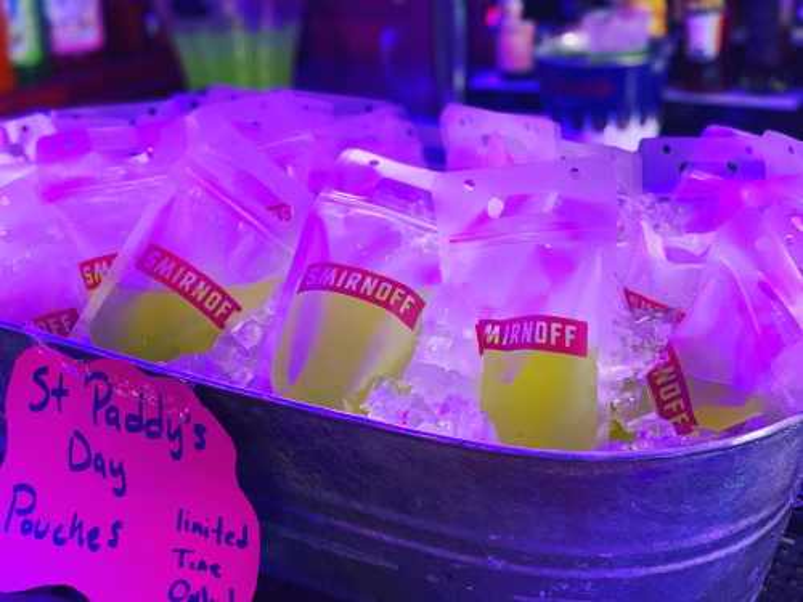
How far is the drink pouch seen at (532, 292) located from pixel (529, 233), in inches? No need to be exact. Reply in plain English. Straight-line distance, the drink pouch seen at (532, 292) to pixel (529, 233): 2 inches.
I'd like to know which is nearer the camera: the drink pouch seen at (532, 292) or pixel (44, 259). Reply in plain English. Of the drink pouch seen at (532, 292) and pixel (44, 259), the one in front from the camera's view is the drink pouch seen at (532, 292).
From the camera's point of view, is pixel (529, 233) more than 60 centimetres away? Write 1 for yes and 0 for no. 1
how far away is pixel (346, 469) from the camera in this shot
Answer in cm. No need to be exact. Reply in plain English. The estimated depth of pixel (346, 469) from the camera is 101 centimetres.
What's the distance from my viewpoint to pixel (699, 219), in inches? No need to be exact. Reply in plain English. Pixel (699, 219) sits 47 inches from the camera.
